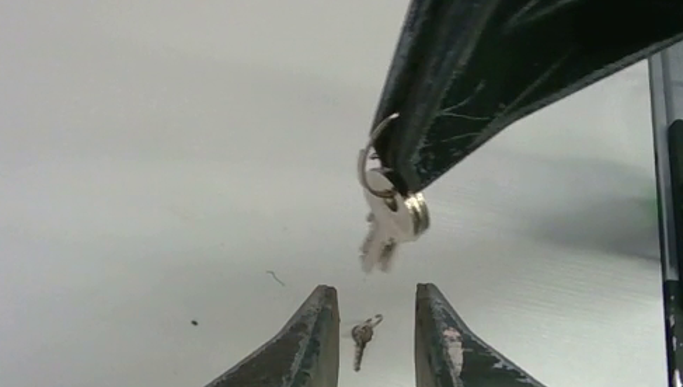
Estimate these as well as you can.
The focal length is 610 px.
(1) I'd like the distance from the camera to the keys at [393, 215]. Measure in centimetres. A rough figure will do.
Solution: 14cm
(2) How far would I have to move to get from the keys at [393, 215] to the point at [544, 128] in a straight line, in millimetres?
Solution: 459mm
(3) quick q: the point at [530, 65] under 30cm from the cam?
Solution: yes
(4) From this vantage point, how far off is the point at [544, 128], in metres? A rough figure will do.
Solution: 0.56m
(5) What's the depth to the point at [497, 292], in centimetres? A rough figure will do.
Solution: 46cm
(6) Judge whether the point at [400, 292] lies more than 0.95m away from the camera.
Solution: no
